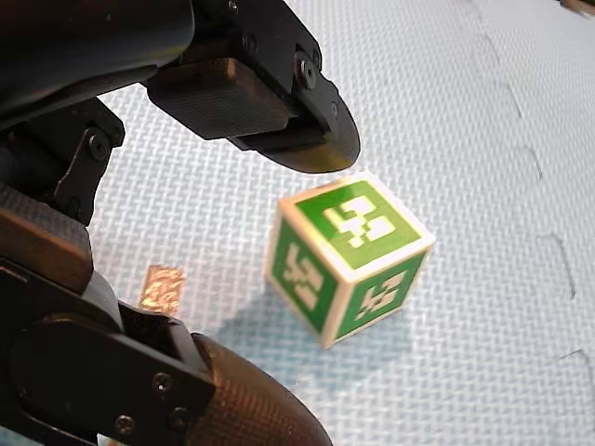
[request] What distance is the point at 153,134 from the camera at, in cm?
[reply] The camera is 25.2 centimeters from the point at 153,134.
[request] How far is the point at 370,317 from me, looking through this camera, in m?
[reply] I'd estimate 0.196 meters.
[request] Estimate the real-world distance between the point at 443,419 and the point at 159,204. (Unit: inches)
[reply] My estimate is 4.9 inches.
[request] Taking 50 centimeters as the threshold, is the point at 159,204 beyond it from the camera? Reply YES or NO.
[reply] NO
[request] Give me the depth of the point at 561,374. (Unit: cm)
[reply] It's about 19.9 centimeters away.
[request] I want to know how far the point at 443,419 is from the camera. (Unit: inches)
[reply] Depth: 7.2 inches.
